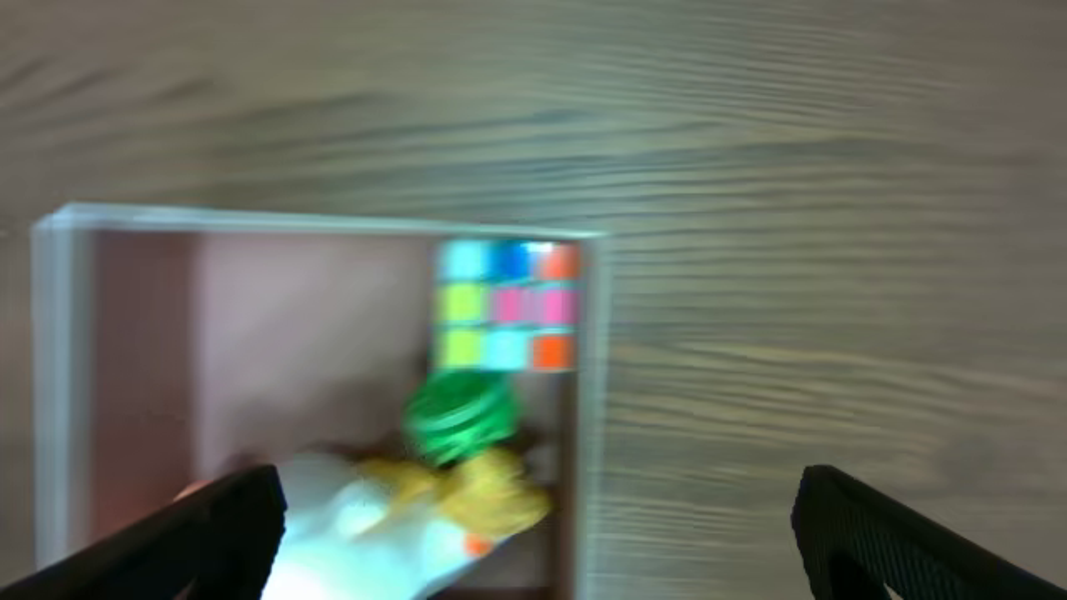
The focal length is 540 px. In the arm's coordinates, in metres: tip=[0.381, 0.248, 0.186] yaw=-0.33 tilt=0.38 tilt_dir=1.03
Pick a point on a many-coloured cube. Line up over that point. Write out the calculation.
Many-coloured cube: at (507, 307)
Where the gripper would land: (502, 359)
Gap right in the image: about 0.002 m
Gap up in the image: about 0.023 m
Image right, in the arm's axes = (cos(yaw), sin(yaw)) = (cos(-0.33), sin(-0.33)) = (0.946, -0.324)
Image up, in the arm's axes = (-sin(yaw), cos(yaw)) = (0.324, 0.946)
Move = gap right * image right + gap up * image up = 0.002 * (0.946, -0.324) + 0.023 * (0.324, 0.946) = (0.009, 0.021) m
Goal = tip + move = (0.381, 0.248) + (0.009, 0.021) = (0.390, 0.269) m
Distance to move = sqrt(0.009^2 + 0.021^2) = 0.023 m
Lined up before the move (within 0.02 m)? 0.023 >= 0.02, so no
